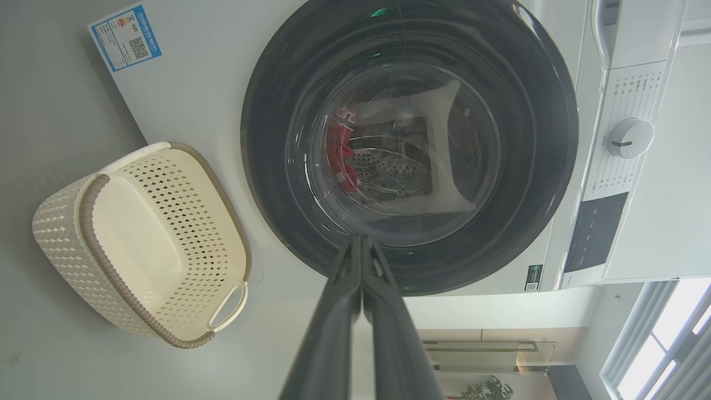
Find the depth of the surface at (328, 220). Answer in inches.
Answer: 19.3 inches.
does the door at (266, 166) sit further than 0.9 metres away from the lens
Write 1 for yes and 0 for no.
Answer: 0
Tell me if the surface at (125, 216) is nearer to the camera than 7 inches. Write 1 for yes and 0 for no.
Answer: 0
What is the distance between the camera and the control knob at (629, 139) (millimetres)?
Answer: 339 millimetres.
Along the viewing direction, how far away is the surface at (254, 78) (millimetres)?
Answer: 327 millimetres.
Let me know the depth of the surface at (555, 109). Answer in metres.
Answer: 0.315 metres.
